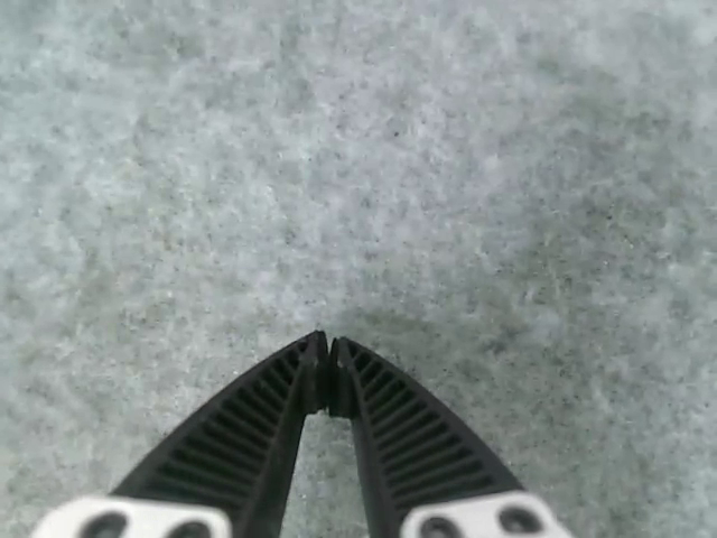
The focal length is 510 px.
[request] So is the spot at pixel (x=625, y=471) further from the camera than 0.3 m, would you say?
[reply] nope
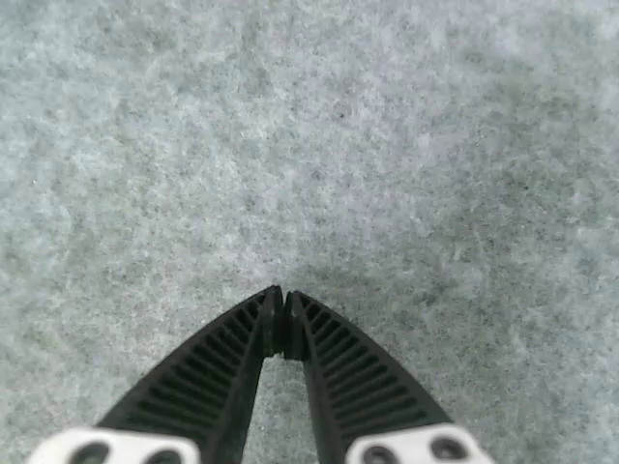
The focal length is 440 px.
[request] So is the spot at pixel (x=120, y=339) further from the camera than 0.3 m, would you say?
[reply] nope
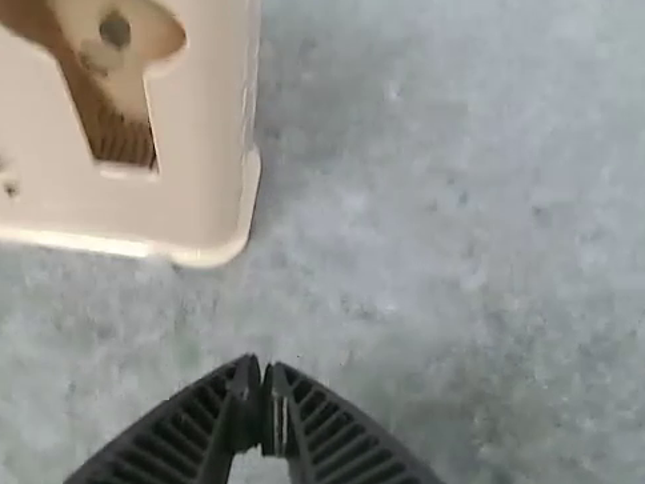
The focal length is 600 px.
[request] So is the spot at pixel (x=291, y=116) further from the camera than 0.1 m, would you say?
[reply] yep
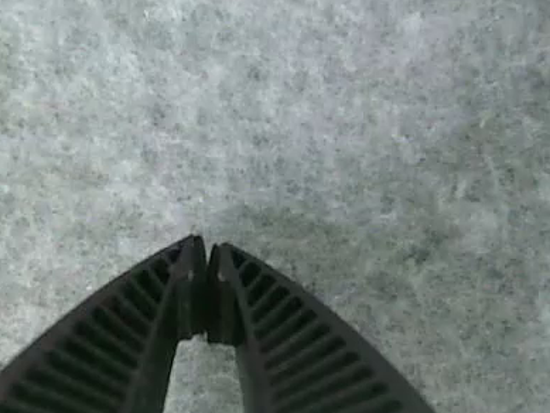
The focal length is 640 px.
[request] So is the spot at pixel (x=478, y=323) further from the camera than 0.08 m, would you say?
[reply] yep
